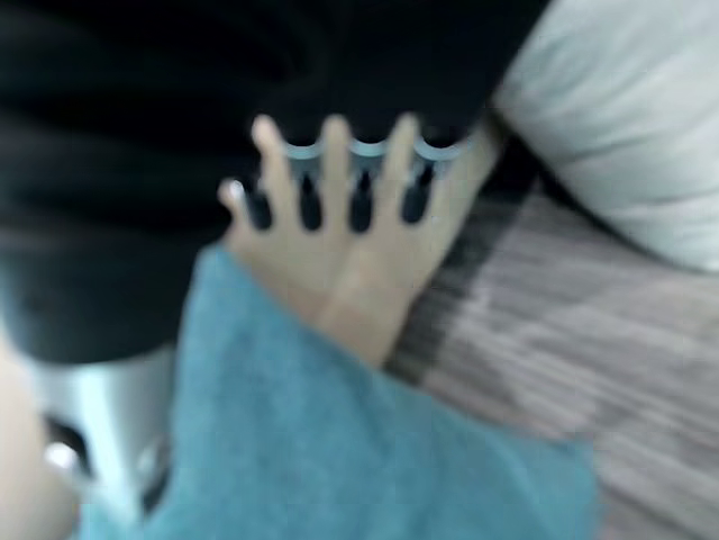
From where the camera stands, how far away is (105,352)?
83 millimetres

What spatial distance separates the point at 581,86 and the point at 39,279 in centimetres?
34.5

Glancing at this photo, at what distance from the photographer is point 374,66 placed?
0.073m

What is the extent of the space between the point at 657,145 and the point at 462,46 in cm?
32.0

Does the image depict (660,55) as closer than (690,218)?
Yes

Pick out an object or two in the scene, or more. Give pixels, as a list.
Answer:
- blue cushion [360, 460]

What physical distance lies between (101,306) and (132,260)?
0.014 m

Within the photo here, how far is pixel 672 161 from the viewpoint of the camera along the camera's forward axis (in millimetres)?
288

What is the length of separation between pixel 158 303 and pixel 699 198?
1.401ft

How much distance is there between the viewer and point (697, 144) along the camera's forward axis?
272 millimetres

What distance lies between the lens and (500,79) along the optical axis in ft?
0.306

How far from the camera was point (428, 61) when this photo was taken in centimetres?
7.2

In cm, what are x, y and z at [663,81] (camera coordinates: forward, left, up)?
(24.5, -22.5, 14.4)

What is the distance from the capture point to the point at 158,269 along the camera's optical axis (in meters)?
0.075

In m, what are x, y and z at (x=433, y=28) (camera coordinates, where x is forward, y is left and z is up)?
(0.065, -0.017, 0.047)

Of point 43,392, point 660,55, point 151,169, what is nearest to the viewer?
point 151,169

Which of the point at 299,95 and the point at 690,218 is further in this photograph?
the point at 690,218

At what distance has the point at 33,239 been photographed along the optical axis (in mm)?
63
